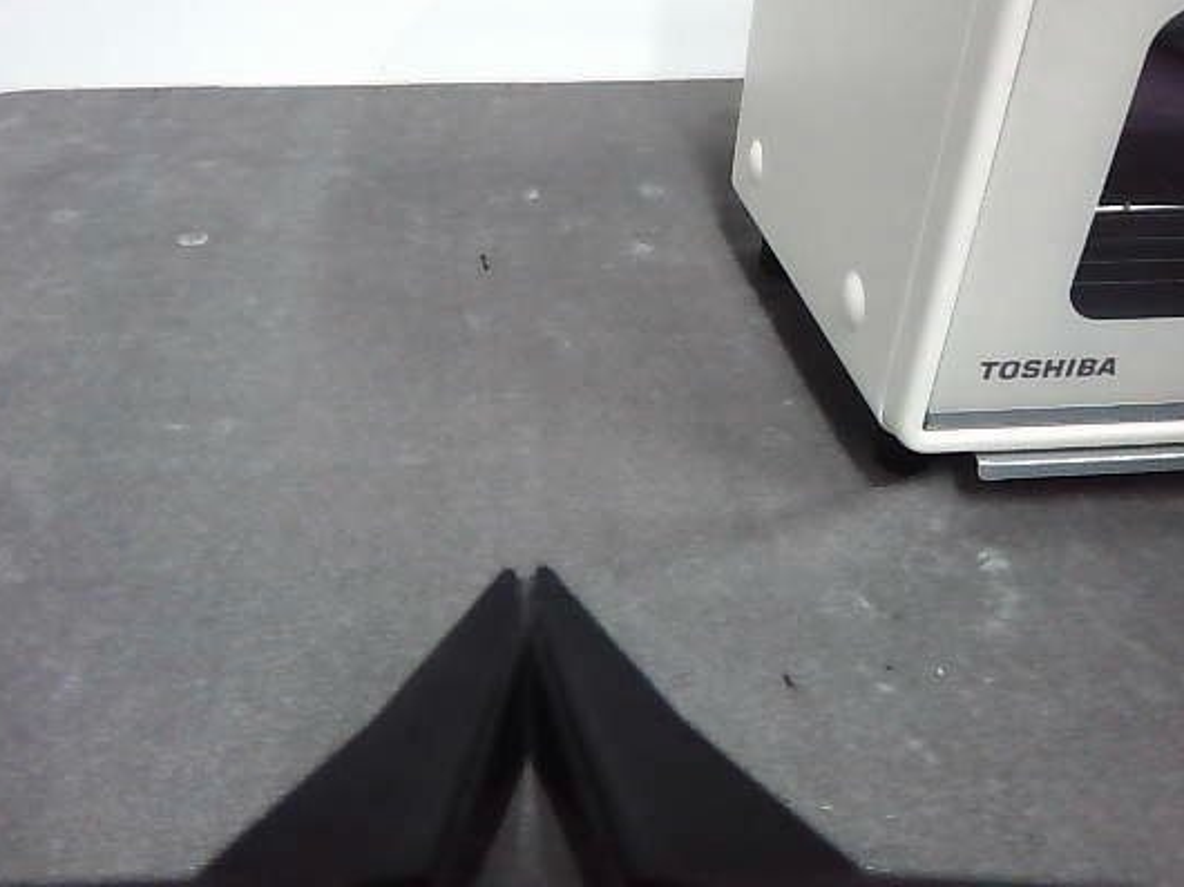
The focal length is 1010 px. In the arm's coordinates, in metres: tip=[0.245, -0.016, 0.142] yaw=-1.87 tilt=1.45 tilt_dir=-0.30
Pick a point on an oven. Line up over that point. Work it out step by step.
Oven: at (872, 153)
Going straight down, the gripper lands: below the image
Error right in the image ≈ 0.107 m
Error up in the image ≈ 0.216 m
Image right, in the arm's axes = (cos(yaw), sin(yaw)) = (cos(-1.87), sin(-1.87)) = (-0.295, -0.956)
Image up, in the arm's axes = (-sin(yaw), cos(yaw)) = (0.956, -0.295)
Move = error right × image right + error up × image up = 0.107 × (-0.295, -0.956) + 0.216 × (0.956, -0.295) = (0.175, -0.166) m
New position = tip + move = (0.245, -0.016) + (0.175, -0.166) = (0.420, -0.182) m
Distance to move = √(0.175² + (-0.166)²) = 0.241 m
Lined up already (within 0.02 m)? 0.241 ≥ 0.02, so no
